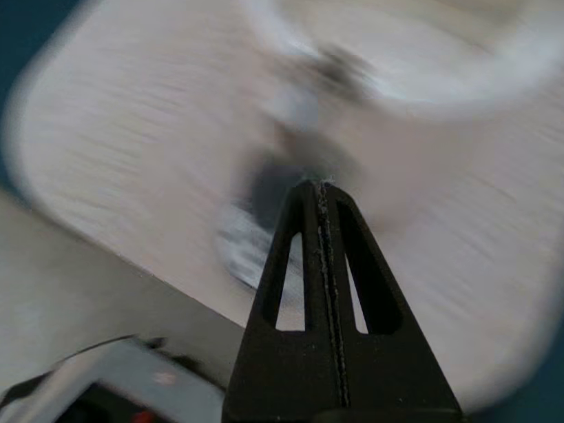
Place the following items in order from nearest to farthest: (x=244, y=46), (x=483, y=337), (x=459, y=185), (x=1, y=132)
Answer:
(x=483, y=337), (x=459, y=185), (x=244, y=46), (x=1, y=132)

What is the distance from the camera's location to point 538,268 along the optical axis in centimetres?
47.0

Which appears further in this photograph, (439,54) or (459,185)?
(439,54)

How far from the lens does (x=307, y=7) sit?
57.4 cm

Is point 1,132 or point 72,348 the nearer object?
point 1,132

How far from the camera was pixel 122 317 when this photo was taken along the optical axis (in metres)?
1.175

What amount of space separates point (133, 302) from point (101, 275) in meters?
0.121

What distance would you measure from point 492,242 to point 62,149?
49.4cm

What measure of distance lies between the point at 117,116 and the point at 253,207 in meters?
0.215

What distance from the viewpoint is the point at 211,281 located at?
46.5cm

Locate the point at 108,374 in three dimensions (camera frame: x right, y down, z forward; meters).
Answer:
(-0.361, 0.338, 0.913)

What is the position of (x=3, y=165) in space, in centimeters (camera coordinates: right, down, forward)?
(-52.8, -8.7, 83.1)

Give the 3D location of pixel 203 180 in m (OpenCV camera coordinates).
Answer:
(-0.089, -0.036, 0.500)

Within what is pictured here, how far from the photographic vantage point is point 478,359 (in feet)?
1.447

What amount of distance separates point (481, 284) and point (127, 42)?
0.505 meters

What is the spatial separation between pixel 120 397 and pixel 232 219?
65.8 cm

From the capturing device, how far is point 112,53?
1.816ft

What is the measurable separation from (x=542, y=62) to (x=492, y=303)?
0.307 meters

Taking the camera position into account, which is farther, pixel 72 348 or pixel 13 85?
pixel 72 348

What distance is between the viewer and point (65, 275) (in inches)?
47.81

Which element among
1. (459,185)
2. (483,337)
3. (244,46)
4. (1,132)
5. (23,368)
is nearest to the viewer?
(483,337)

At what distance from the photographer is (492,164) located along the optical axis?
507 millimetres

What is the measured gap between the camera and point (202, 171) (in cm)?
50.3
